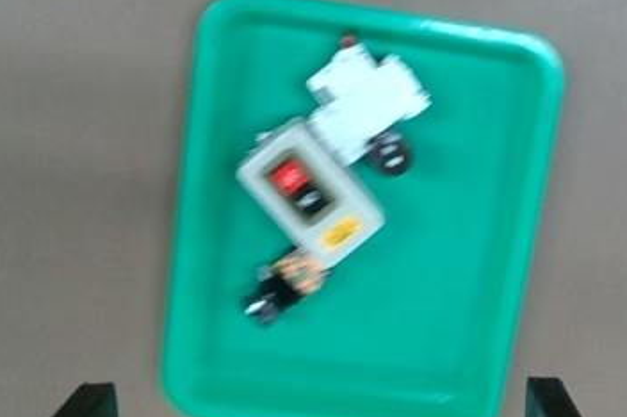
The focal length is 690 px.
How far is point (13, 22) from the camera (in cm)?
50.2
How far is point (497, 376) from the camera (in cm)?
54.8
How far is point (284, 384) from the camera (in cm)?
56.0
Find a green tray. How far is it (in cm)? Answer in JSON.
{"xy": [396, 355], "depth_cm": 56.2}
